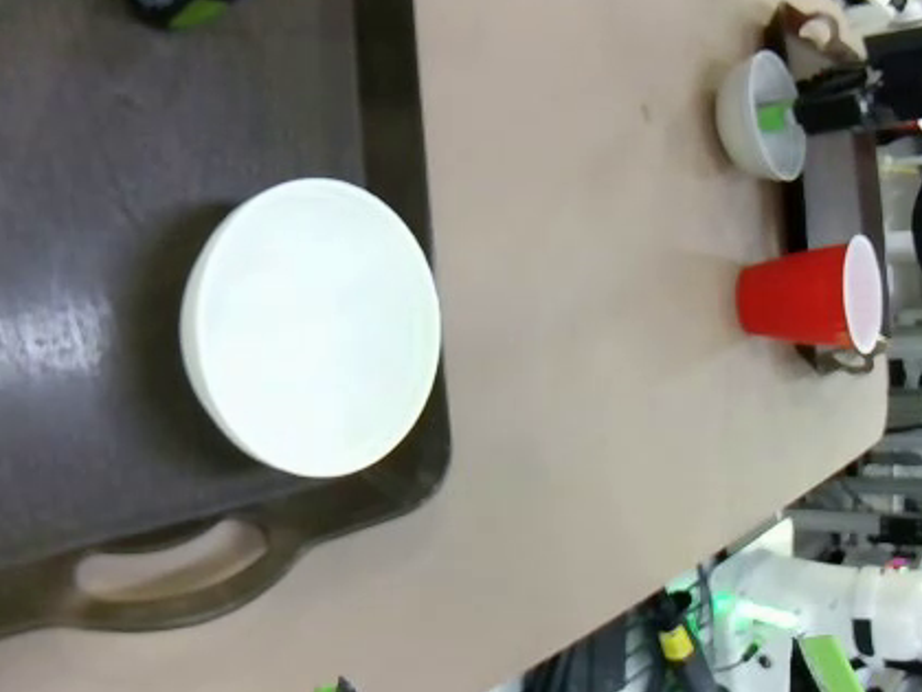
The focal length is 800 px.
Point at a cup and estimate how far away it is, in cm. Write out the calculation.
Pixel: (817, 297)
Endpoints: (810, 251), (810, 346)
Apparent span = 346 - 251 = 95 px
Actual span ≈ 7.9 cm
Distance = focal length × actual span / apparent span = 800 × 7.9 / 95 = 66.5 cm
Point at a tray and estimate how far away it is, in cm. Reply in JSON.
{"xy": [47, 150], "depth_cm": 24.9}
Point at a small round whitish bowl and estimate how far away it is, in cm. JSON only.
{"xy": [758, 82], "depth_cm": 64.9}
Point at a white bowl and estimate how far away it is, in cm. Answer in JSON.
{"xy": [310, 308], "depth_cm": 28.8}
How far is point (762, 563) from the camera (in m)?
0.993
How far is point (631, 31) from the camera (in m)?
0.560
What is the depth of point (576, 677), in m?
0.714
